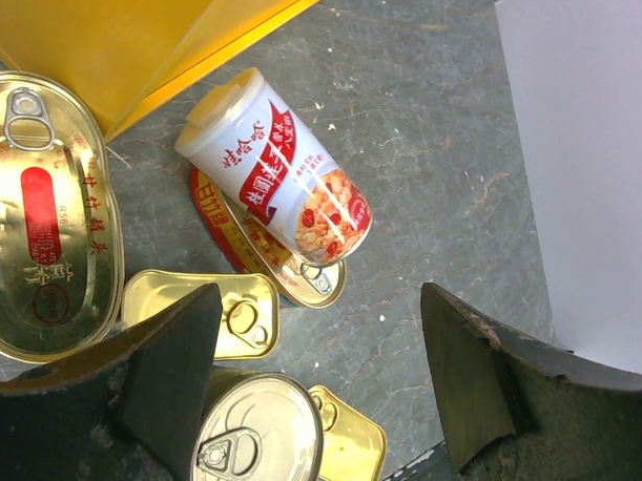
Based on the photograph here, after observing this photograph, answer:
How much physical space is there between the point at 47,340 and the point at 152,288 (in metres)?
0.05

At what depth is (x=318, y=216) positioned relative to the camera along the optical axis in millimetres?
253

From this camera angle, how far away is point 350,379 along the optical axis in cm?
38.2

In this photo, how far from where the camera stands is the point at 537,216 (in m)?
0.78

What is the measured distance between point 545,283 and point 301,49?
1.966 ft

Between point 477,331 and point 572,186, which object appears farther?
point 572,186

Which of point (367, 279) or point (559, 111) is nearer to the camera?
point (367, 279)

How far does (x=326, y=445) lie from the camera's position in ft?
0.96

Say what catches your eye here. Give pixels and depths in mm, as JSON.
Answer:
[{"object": "round can", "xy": [261, 437], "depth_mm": 199}, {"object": "oval gold tin", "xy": [310, 277], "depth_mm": 317}]

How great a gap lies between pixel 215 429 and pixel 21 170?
0.16 meters

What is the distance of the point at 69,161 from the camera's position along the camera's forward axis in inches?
8.62

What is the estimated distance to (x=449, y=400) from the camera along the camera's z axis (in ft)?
0.37

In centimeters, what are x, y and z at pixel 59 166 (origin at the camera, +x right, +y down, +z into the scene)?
(-13.8, -3.9, 21.6)

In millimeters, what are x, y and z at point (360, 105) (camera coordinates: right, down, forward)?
(45, -151, 458)

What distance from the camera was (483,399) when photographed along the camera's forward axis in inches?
3.49

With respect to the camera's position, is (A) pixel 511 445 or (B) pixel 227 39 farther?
(B) pixel 227 39

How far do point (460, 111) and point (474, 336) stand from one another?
1.949ft

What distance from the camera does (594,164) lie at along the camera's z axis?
71.0 centimetres
